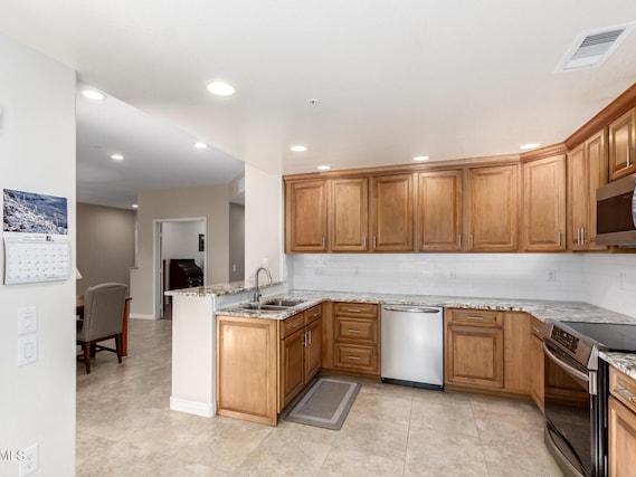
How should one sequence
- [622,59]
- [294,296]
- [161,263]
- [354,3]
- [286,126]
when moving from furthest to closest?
[161,263], [294,296], [286,126], [622,59], [354,3]

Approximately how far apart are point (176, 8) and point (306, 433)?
9.17ft

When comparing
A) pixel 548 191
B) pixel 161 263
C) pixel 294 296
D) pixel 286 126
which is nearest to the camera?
pixel 286 126

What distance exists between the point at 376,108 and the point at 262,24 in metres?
1.10

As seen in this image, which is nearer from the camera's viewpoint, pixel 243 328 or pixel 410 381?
pixel 243 328

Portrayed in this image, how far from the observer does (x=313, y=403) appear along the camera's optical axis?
3.18 meters

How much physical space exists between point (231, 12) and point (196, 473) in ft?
8.38

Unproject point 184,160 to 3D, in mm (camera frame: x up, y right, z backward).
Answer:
(1025, -1749, -4481)

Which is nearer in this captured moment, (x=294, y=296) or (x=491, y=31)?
(x=491, y=31)

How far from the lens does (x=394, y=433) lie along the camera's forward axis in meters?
2.70

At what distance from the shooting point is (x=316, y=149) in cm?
325

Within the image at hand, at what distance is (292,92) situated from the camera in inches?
81.9

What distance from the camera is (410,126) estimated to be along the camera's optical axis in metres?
2.70

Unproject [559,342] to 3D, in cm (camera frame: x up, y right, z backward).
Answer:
(-66, 154, -229)

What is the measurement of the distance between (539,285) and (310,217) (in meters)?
2.57

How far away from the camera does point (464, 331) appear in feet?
11.3

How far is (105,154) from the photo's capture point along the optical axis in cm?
413

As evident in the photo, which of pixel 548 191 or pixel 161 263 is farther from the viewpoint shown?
pixel 161 263

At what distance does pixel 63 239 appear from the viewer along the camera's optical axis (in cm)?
170

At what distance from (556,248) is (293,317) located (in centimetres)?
248

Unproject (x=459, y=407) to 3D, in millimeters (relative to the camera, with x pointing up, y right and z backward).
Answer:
(-1521, 1273, -3189)

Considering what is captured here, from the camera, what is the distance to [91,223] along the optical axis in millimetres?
8190

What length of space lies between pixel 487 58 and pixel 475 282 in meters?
2.74
